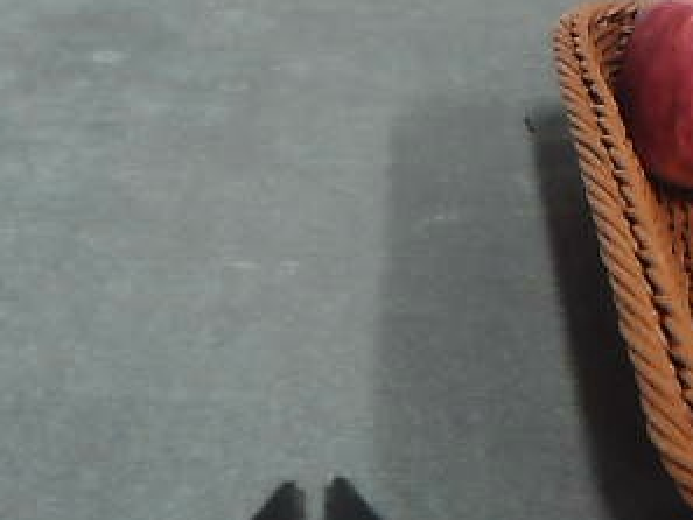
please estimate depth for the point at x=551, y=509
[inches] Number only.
11.1
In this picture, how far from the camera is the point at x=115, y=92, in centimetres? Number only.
49.8
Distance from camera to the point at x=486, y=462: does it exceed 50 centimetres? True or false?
false
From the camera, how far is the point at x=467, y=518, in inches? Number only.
10.9
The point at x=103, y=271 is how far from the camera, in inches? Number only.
14.6
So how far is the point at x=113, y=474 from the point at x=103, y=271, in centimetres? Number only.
10.2
